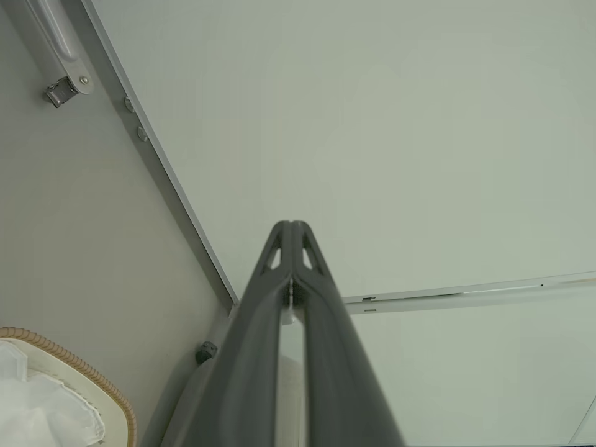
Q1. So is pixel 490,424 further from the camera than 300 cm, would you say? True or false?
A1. false

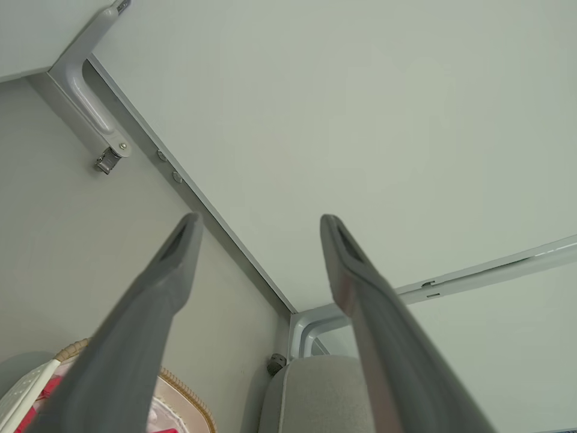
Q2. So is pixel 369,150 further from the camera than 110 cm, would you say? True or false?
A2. false

